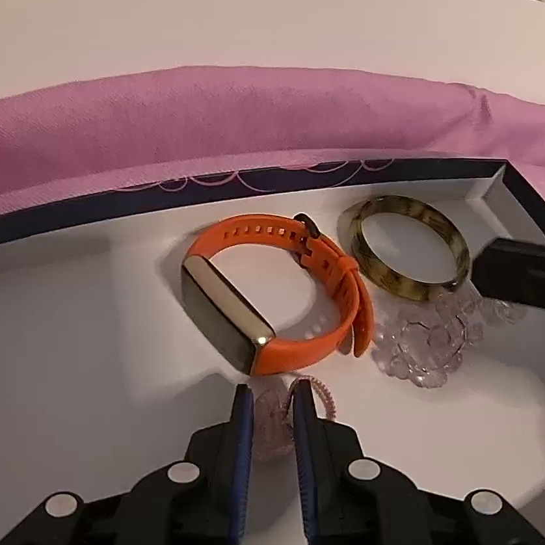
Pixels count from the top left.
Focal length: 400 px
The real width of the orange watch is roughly 66 millimetres.
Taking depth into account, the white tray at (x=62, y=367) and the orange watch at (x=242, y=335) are 67 millimetres apart.
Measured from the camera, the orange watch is 123 millimetres away.
